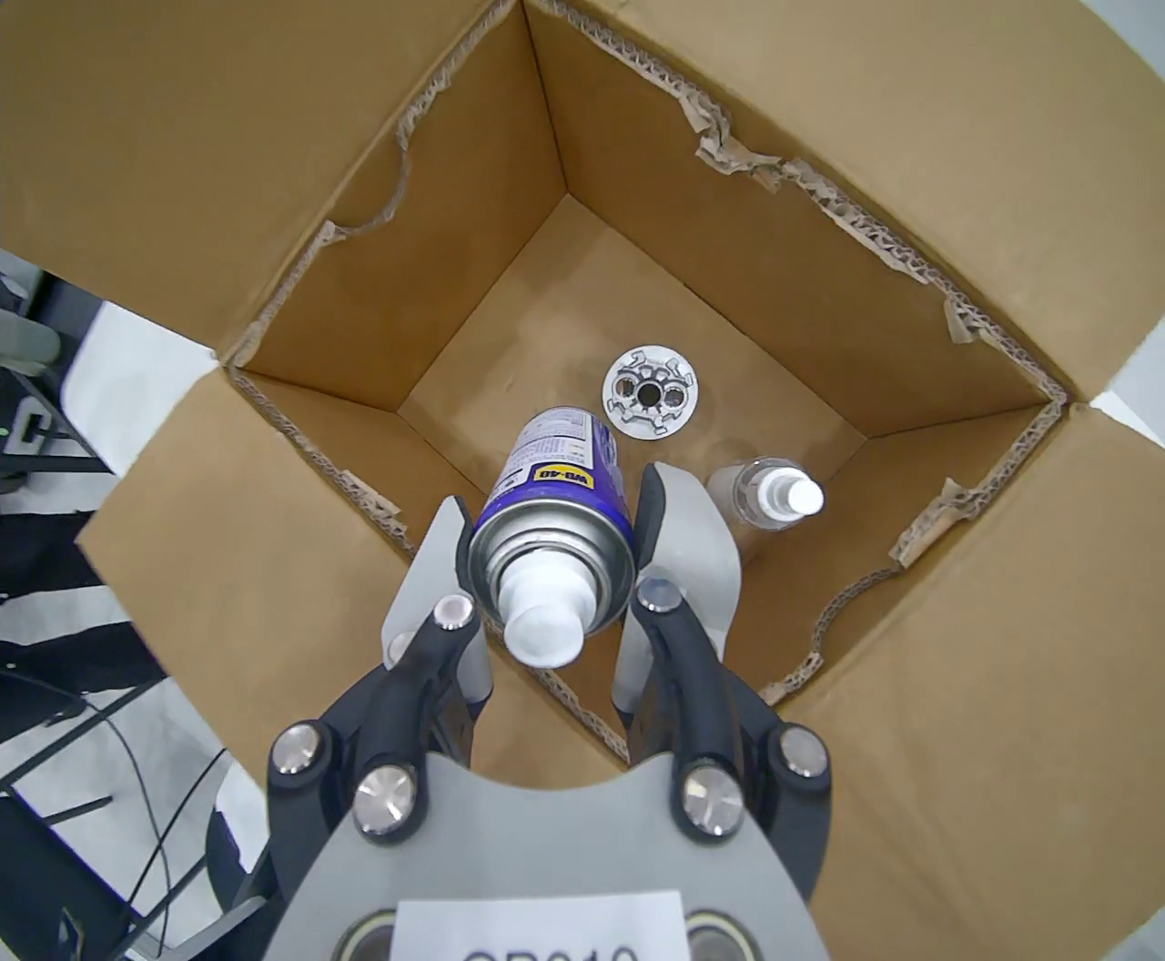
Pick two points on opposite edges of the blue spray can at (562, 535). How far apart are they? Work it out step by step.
True size ~ 3.9 cm
Edges: (469, 554), (630, 522)
Size in pixels = sqrt((630 - 469)**2 + (554 - 522)**2) = 164 px
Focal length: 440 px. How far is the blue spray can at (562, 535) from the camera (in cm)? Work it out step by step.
Distance from the camera = focal length * true size / size in pixels = 440 * 3.9 / 164 = 10.5 cm
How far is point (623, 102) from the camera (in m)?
0.199
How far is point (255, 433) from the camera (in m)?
0.211
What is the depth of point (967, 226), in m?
0.157
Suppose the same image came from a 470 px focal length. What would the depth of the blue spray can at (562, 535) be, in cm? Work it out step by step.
Distance from the camera = focal length * true size / size in pixels = 470 * 3.9 / 164 = 11.2 cm
